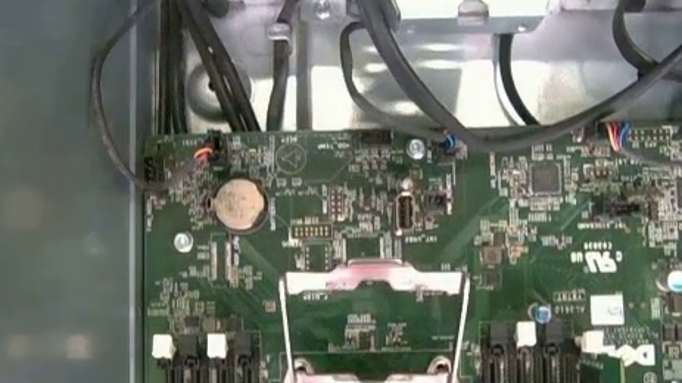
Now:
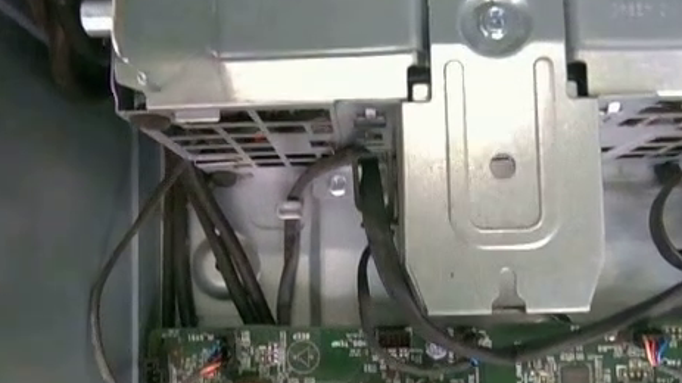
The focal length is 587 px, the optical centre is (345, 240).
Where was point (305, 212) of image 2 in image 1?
[293, 38]
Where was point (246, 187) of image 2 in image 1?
[238, 18]
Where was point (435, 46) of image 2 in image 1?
out of view
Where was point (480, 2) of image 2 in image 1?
out of view
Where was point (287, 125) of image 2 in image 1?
out of view
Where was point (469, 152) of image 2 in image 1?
out of view
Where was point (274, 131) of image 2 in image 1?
out of view
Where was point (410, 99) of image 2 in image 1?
out of view
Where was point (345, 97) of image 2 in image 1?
out of view
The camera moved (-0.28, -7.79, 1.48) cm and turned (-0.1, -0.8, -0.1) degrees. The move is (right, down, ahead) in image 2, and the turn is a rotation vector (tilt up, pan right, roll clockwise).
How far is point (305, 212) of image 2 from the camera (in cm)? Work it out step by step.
In image 1: (293, 38)
Lens distortion: small
Without the rotation = (293, 38) rotated by (0.1, 0.8, 0.1) degrees = (302, 37)
Shift in y = 37 - 212 = -175 px
Pixels from centre = 37 - 240 = -203 px
Depth = (focal length × move down - pixels from centre × move ahead) / shift = (587 × (-7.79) - (-203) × 1.48) / (-175) = (-4572.73 - (-300.44)) / (-175) = -4272.29 / (-175) = 24.4 cm
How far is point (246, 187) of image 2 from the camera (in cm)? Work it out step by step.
In image 1: (238, 18)
Lens distortion: small
Without the rotation = (238, 18) rotated by (0.1, 0.8, 0.1) degrees = (247, 17)
Shift in y = 17 - 187 = -170 px
Pixels from centre = 17 - 240 = -223 px
Depth = (focal length × move down - pixels from centre × move ahead) / shift = (587 × (-7.79) - (-223) × 1.48) / (-170) = (-4572.73 - (-330.04)) / (-170) = -4242.69 / (-170) = 25.0 cm
